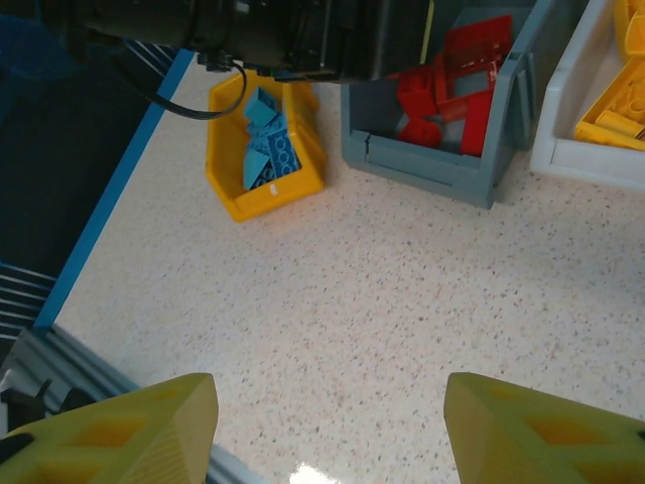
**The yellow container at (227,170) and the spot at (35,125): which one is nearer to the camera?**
That's the yellow container at (227,170).

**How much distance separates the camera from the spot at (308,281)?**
Roughly 42.0 cm from the viewpoint.

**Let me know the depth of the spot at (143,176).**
Roughly 65.5 cm.

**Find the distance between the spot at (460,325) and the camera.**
33.1 cm from the camera.

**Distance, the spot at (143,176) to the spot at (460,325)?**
roughly 55.7 cm

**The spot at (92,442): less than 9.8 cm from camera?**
Yes

